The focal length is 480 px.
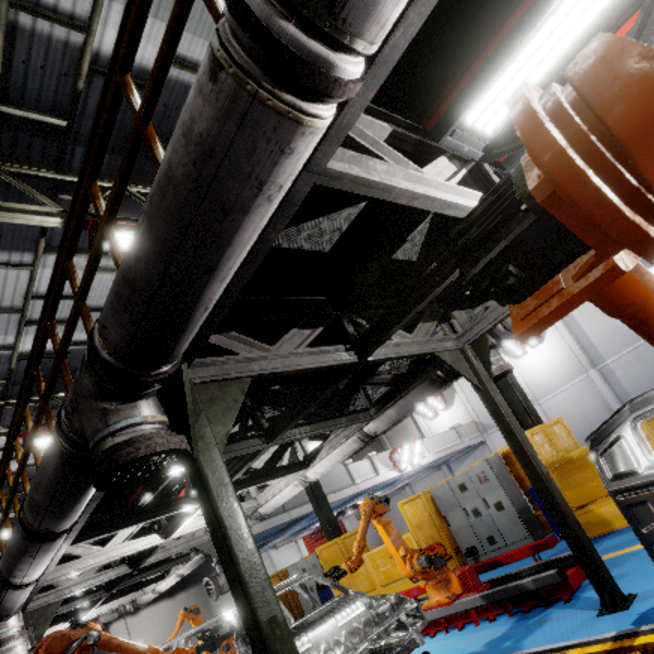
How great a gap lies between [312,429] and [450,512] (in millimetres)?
7167

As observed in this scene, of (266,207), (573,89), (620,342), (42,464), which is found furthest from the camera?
(620,342)

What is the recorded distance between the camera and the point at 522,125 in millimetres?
786

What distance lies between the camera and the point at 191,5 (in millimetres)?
3038

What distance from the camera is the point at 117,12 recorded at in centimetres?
698

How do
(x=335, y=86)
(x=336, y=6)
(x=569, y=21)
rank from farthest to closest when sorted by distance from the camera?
(x=569, y=21), (x=335, y=86), (x=336, y=6)

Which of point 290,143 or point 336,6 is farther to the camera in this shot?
point 290,143

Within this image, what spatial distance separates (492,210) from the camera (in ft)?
3.10

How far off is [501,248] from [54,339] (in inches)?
220

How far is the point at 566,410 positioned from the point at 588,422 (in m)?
1.33

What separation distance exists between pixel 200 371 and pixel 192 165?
2.09 m

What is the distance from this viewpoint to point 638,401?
7.78ft

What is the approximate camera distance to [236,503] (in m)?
3.15

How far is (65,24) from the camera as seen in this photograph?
267 inches

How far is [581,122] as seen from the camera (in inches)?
30.3

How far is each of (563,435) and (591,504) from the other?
5.18 ft

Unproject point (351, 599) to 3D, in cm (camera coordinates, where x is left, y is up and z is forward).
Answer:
(-34, -359, 599)

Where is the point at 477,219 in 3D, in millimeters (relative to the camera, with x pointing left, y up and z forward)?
(-318, 218, 1000)

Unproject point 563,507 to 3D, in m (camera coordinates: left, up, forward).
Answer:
(-2.73, -2.09, 5.17)

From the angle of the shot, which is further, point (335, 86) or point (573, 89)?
point (335, 86)

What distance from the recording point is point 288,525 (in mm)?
21781

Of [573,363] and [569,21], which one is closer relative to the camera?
[569,21]

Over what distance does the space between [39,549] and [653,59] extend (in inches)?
241
